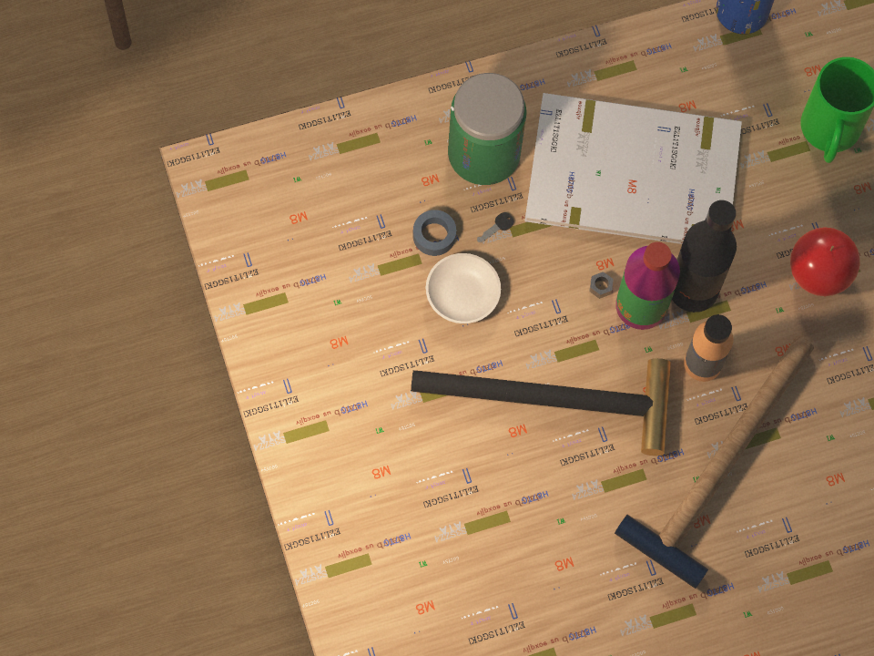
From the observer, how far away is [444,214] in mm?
2592

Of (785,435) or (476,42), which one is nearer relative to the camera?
(785,435)

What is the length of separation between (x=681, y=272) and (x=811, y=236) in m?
0.168

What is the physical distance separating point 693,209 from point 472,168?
0.270 m

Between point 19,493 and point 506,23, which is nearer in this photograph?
point 19,493

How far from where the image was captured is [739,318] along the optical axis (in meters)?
2.576

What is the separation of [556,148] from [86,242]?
1200 millimetres

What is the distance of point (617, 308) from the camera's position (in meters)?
2.566

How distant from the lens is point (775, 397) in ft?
8.267

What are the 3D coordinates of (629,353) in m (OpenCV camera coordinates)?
(0.226, 0.030, 2.558)

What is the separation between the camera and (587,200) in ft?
8.561

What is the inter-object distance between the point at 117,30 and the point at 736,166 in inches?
54.49

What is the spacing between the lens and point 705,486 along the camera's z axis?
2478 millimetres

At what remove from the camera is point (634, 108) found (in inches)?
104.42

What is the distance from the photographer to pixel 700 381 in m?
2.548

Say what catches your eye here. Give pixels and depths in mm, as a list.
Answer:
- jar [486,128]: 2499 mm
- bottle [709,348]: 2457 mm

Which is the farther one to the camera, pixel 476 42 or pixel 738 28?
pixel 476 42

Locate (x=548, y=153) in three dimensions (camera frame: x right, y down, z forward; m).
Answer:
(0.134, -0.210, 2.629)
